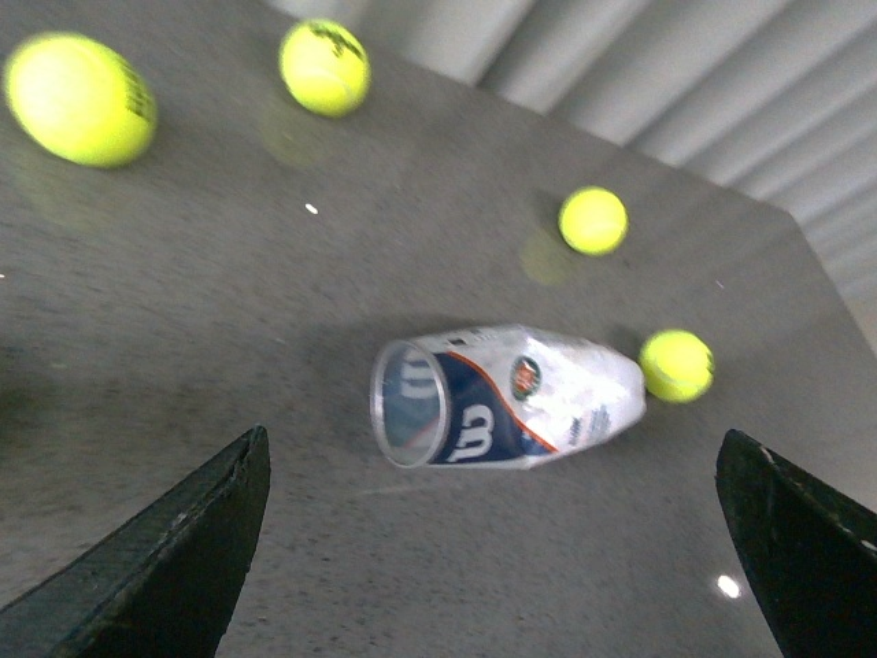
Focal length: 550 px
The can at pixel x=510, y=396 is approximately 9.4 centimeters in width.
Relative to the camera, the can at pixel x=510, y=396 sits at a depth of 34.5 centimeters.
